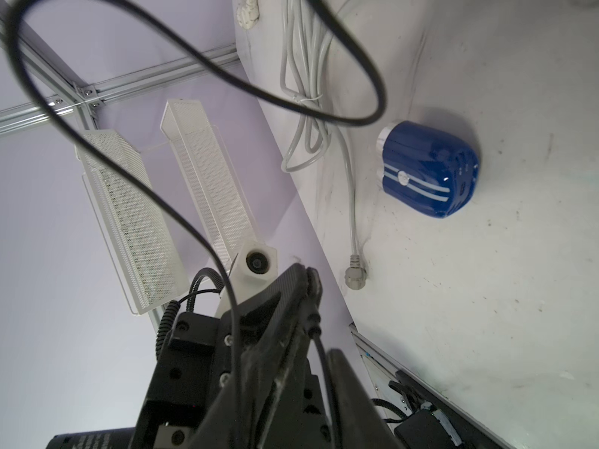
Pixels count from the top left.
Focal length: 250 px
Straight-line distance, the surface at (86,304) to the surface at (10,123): 41.3 cm.
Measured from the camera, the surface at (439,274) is 24.0 cm away.
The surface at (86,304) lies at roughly 54.6 cm from the camera.
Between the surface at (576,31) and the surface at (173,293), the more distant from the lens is the surface at (173,293).
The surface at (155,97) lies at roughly 62.7 cm from the camera.
